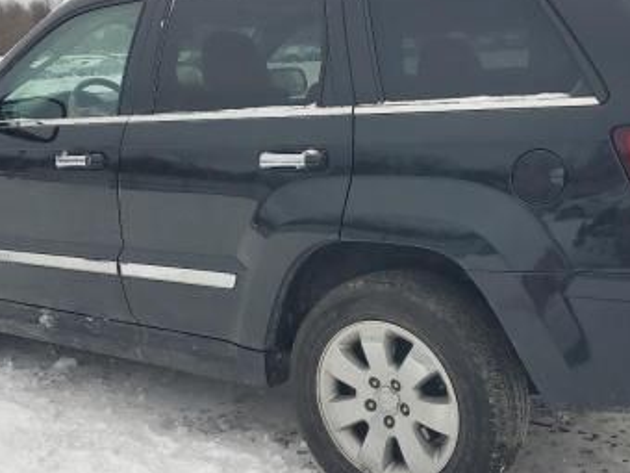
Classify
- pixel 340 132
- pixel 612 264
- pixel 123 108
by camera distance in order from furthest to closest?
pixel 123 108 → pixel 340 132 → pixel 612 264

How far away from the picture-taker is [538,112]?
2.78 m

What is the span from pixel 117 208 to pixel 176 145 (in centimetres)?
43

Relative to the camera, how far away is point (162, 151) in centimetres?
365

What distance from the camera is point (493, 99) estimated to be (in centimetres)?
288

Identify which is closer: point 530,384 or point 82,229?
point 530,384

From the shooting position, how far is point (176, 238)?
3.65 meters

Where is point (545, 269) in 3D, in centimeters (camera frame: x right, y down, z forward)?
(69, 10, 278)

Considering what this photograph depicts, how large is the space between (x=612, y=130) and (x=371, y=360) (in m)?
1.11

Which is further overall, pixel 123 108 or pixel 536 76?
pixel 123 108

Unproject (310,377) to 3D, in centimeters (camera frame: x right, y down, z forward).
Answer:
(-2, 50, 332)

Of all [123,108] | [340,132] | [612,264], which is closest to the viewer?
[612,264]

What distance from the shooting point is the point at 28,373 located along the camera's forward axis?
4.71 m

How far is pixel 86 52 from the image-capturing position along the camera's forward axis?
4.17m

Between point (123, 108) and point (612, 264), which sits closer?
point (612, 264)

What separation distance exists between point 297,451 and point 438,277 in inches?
42.3

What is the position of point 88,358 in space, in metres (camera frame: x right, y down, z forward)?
(-1.20, 0.65, 4.93)

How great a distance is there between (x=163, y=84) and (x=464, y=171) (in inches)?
56.0

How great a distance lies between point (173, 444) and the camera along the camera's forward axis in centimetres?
379

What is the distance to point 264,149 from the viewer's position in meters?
3.33

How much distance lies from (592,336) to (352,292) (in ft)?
2.69

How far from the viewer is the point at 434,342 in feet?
9.85

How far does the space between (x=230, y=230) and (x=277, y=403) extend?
1.15 m
